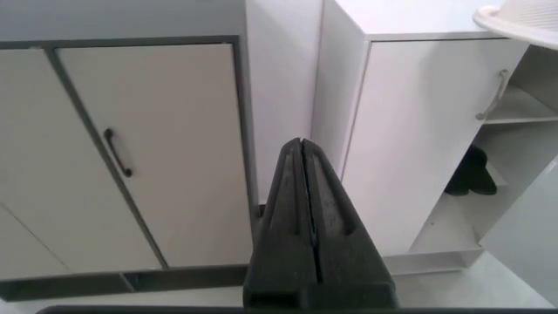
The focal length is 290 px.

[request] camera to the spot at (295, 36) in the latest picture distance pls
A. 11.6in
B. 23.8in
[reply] B. 23.8in
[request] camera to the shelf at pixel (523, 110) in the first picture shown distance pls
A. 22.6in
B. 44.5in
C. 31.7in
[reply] A. 22.6in
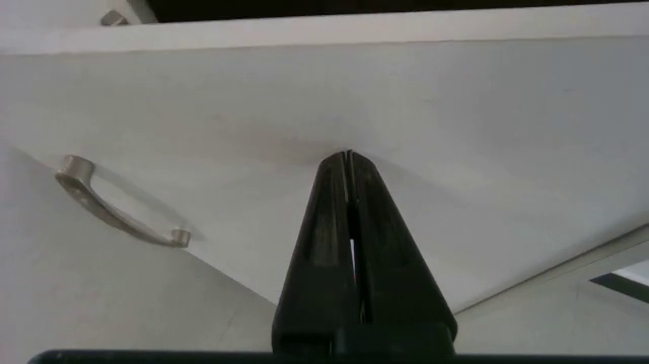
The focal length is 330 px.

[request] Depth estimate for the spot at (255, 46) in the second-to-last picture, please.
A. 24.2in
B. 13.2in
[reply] A. 24.2in
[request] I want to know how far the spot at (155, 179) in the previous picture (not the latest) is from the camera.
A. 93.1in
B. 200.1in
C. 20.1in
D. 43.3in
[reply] C. 20.1in
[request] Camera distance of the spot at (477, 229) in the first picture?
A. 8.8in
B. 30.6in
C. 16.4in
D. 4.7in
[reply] B. 30.6in
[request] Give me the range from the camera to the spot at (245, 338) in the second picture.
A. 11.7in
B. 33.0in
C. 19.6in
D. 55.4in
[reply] B. 33.0in
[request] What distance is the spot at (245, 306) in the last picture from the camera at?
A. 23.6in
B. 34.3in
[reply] B. 34.3in
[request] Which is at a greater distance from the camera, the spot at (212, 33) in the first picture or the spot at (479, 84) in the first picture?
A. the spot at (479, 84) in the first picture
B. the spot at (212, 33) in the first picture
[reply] A. the spot at (479, 84) in the first picture
